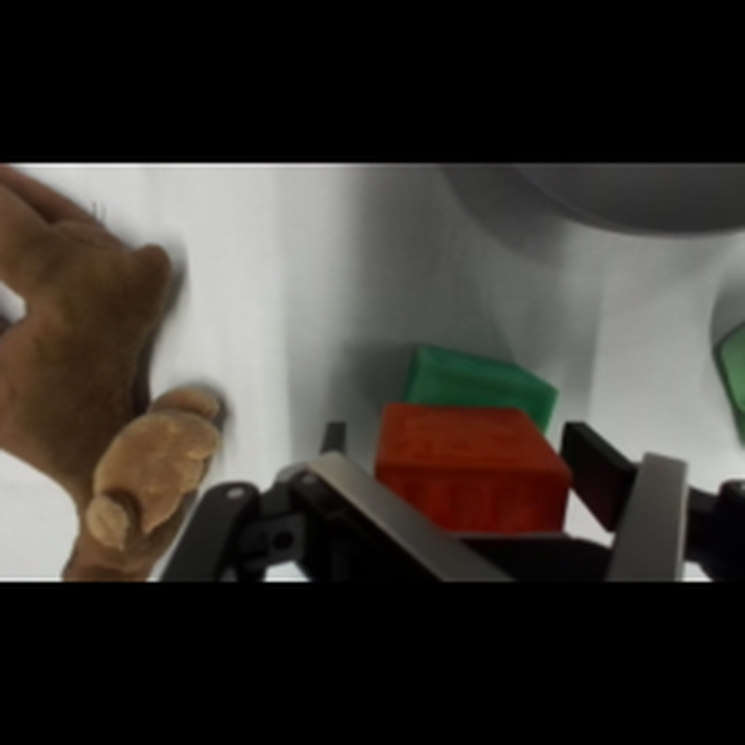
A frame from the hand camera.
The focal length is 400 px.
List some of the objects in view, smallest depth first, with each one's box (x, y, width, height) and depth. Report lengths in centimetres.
green object: [406, 346, 153, 86]; 16.1 cm
dark gray bowl: [516, 163, 229, 73]; 16.6 cm
brown stuffed animal: [0, 166, 220, 416]; 17.2 cm

